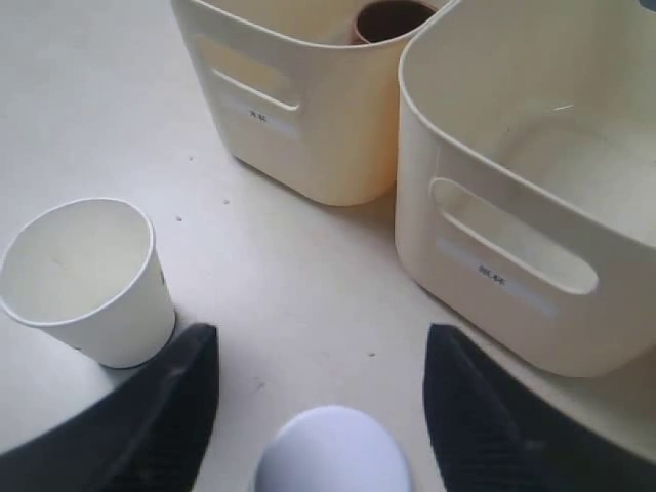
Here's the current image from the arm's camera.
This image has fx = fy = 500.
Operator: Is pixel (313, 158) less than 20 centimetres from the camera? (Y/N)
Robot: N.
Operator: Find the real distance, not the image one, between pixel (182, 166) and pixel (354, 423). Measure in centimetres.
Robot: Straight line: 31.0 centimetres.
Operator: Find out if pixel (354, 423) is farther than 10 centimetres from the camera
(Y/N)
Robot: Y.
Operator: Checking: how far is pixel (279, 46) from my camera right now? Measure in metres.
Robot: Somewhere near 0.258 metres.
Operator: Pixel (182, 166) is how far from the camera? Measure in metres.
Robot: I'd say 0.400 metres.
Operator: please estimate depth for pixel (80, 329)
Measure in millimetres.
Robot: 238 millimetres or so.
